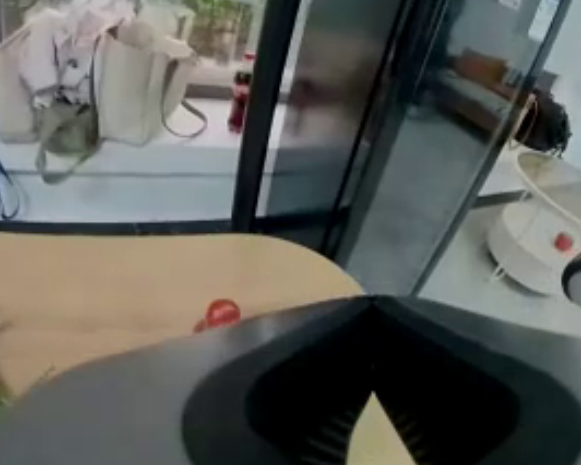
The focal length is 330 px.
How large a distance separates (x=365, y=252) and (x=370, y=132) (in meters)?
0.304

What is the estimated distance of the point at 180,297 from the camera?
0.486 m

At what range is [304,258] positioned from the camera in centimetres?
57.5

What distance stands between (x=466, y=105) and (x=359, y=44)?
0.759 feet

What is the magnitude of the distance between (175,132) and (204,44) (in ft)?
1.881

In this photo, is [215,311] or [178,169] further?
[178,169]

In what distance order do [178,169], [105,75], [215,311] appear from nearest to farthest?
[215,311], [105,75], [178,169]

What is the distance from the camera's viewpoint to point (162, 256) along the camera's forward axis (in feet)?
1.737

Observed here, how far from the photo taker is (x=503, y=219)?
3.911 ft

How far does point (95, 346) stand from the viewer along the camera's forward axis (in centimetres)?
41.5

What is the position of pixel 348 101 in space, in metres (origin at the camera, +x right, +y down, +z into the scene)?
(0.098, -0.232, 0.548)

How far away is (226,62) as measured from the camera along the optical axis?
122.9cm

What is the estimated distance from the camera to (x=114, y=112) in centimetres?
74.8

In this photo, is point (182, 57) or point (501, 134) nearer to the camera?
point (501, 134)

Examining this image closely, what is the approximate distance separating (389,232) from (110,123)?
0.712 metres

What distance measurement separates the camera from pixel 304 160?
778 mm

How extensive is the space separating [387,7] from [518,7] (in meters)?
0.243

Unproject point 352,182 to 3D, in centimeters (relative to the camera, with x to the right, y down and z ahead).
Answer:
(10.9, -8.7, 57.7)

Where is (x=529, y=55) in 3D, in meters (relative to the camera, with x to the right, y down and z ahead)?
(0.458, -0.326, 0.459)

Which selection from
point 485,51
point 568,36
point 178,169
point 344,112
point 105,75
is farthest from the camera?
point 568,36

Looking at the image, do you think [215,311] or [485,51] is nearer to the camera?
[215,311]

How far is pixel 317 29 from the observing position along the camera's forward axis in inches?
25.10

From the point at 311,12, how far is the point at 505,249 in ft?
3.751
